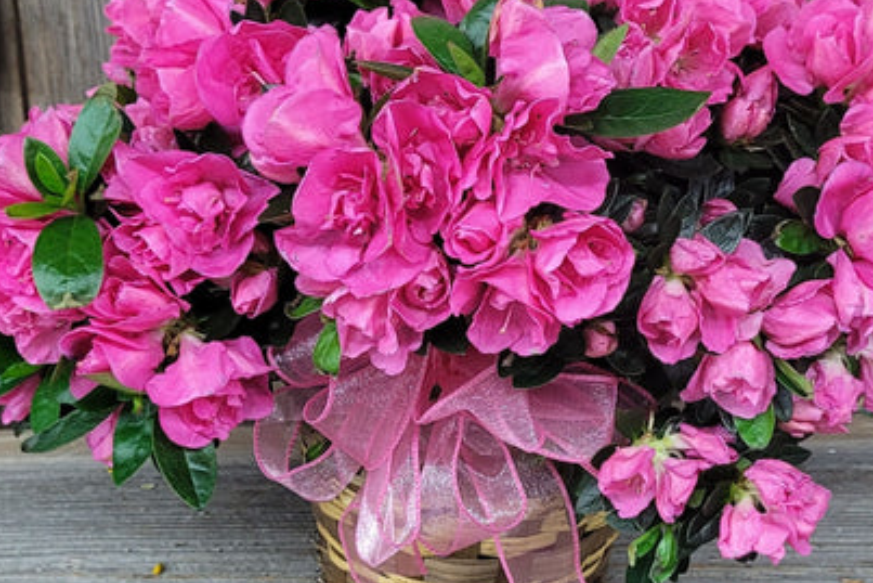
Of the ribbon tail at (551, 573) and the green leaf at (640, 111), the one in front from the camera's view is the green leaf.
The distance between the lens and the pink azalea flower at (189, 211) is 83.5 centimeters.
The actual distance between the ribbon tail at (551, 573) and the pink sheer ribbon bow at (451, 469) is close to 10.4 centimeters.
